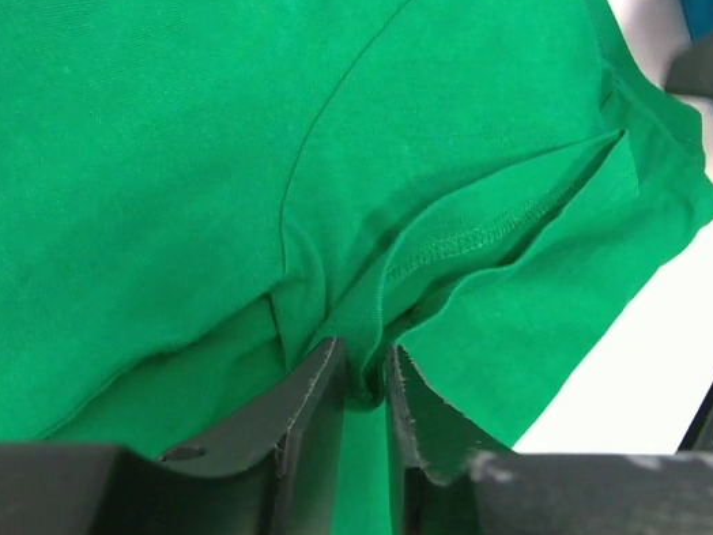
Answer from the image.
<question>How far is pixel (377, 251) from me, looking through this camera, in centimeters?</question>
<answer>The depth is 17.9 cm.</answer>
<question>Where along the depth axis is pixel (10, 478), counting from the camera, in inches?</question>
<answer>Maybe 1.3 in.</answer>
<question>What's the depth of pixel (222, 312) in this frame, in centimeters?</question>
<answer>Roughly 15.3 cm from the viewpoint.</answer>
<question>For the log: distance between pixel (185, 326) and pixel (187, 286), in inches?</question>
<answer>About 0.4 in, straight-line.</answer>
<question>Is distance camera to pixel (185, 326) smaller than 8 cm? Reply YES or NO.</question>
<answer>NO.</answer>
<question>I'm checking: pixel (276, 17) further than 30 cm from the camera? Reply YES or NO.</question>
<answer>NO.</answer>
